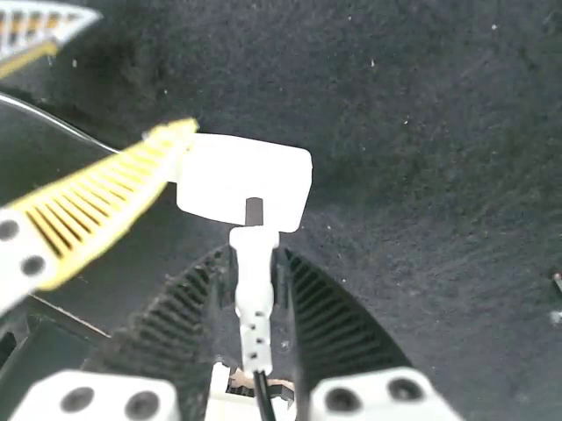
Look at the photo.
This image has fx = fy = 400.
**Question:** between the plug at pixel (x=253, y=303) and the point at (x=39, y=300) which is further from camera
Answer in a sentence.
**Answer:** Between the plug at pixel (x=253, y=303) and the point at (x=39, y=300), the greater distance from the camera belongs to the point at (x=39, y=300).

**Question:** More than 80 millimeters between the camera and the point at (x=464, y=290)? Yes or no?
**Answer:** yes

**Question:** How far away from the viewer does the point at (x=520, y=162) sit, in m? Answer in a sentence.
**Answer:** The point at (x=520, y=162) lies at roughly 0.152 meters from the camera.

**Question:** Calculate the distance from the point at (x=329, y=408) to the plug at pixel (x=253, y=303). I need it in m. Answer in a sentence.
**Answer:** The real-world distance between the point at (x=329, y=408) and the plug at pixel (x=253, y=303) is approximately 0.052 meters.

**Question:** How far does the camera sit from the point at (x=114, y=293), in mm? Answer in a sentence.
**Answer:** The camera is separated from the point at (x=114, y=293) by 222 millimeters.

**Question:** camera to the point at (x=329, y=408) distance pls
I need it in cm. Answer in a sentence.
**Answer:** From the lens, the point at (x=329, y=408) is about 7.3 centimeters away.

